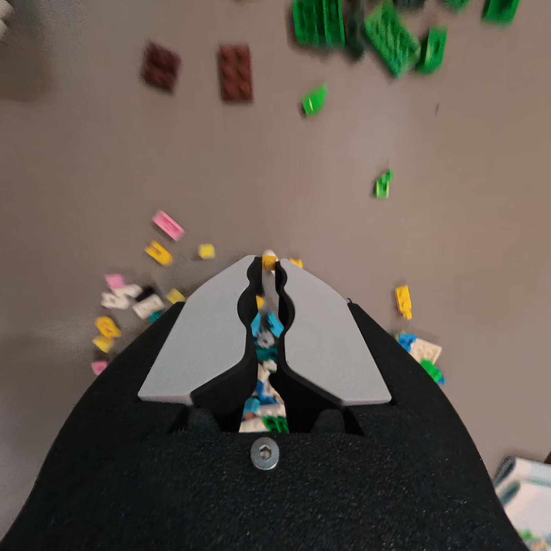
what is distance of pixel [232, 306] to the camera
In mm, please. 91
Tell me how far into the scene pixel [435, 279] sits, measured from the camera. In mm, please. 179
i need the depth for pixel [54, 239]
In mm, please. 146
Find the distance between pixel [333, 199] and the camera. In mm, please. 160
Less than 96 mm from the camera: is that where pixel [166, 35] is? nope
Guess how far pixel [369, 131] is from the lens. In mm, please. 154
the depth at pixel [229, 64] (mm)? 135
